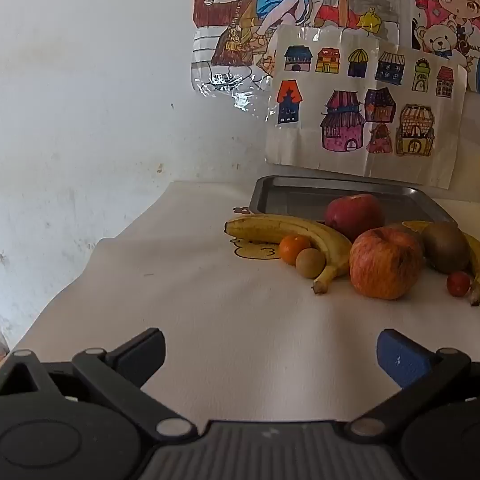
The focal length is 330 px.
Input: If the camera rolled a half turn around its lens axis, which side of the image would the darker red apple near column 353, row 214 be on, right or left?
1: left 2: right
Output: 1
Input: To shift the view from the cherry tomato near column 458, row 284 toward the tan ball near column 310, row 262, should the camera pan left or right?
1: left 2: right
Output: 1
Input: If a vertical line is drawn on the image halfway between the reddish apple near column 385, row 263 and the cherry tomato near column 458, row 284, is the reddish apple near column 385, row 263 to its left or right?
1: right 2: left
Output: 2
